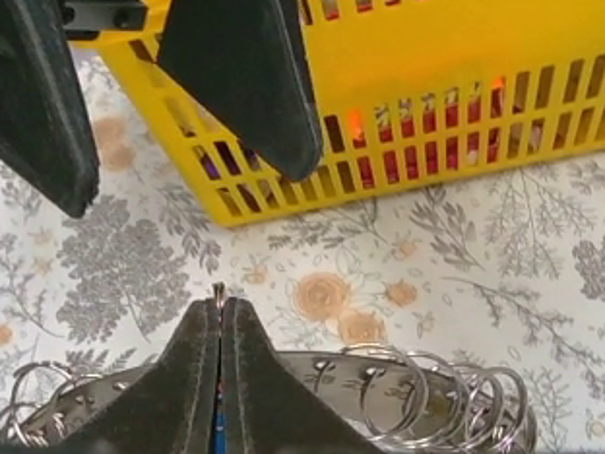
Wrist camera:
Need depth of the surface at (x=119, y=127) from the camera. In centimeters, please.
68.5

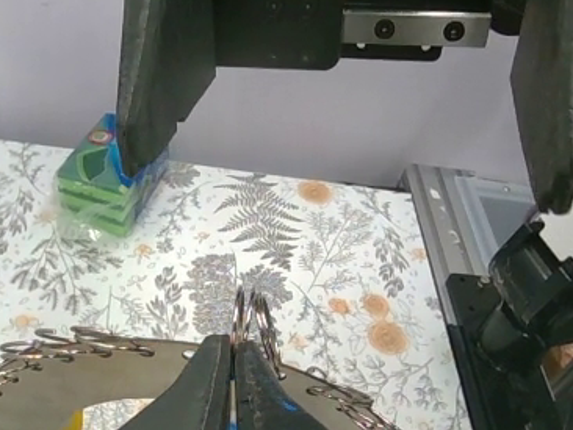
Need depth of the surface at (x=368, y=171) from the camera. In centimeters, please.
82.6

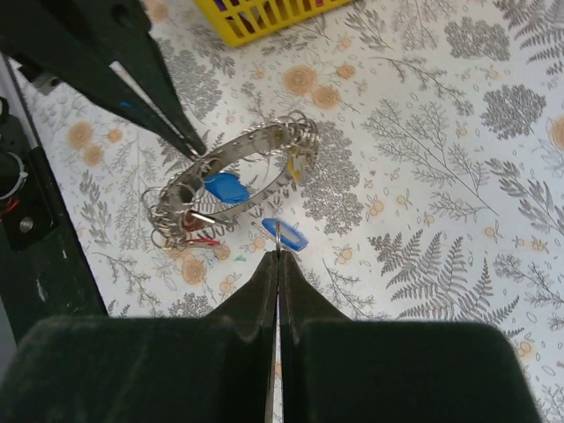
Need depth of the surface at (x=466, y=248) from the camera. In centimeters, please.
33.5

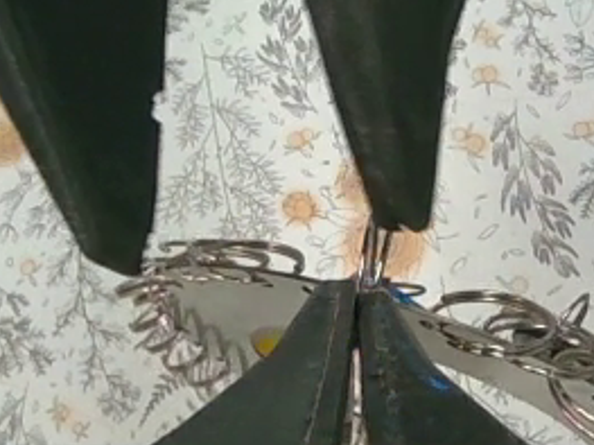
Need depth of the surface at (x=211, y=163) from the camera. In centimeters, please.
54.1

